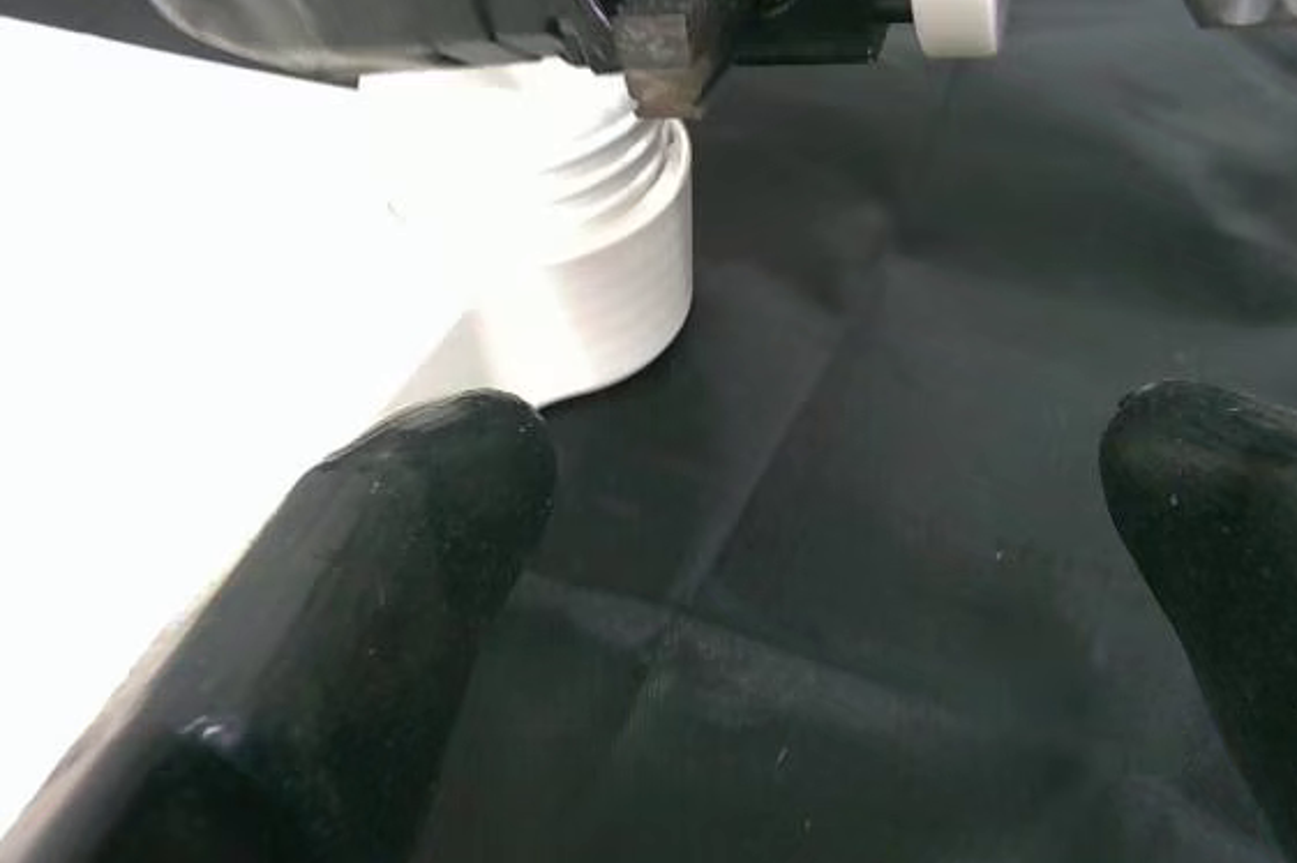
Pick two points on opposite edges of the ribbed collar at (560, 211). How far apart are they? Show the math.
Real span ≈ 4.5 cm
Edges: (440, 246), (691, 174)
Span in pixels = sqrt((691 - 440)^2 + (246 - 174)^2) = 261 px
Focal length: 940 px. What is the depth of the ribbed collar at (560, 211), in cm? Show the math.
Depth = focal length * real span / span in pixels = 940 * 4.5 / 261 = 16.2 cm
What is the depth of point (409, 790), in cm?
6.6
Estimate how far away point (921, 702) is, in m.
0.129
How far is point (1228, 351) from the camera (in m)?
0.176
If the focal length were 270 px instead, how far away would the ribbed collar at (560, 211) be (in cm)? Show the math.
Depth = focal length * real span / span in pixels = 270 * 4.5 / 261 = 4.7 cm
